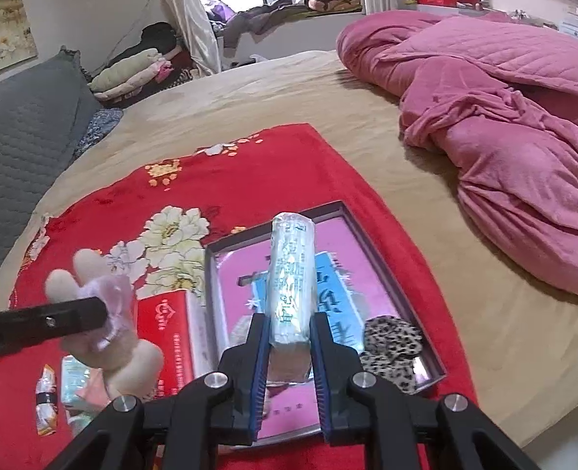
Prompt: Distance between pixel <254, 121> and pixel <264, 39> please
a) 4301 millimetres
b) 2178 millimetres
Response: b

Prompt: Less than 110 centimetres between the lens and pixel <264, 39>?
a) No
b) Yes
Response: a

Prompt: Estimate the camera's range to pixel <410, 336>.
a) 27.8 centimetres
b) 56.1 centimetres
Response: a

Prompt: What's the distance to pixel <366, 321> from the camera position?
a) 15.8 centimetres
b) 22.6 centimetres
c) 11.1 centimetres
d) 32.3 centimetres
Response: d

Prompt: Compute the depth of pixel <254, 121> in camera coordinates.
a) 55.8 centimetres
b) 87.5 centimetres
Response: b

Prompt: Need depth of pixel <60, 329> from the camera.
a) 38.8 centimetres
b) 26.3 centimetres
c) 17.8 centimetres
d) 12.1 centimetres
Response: d

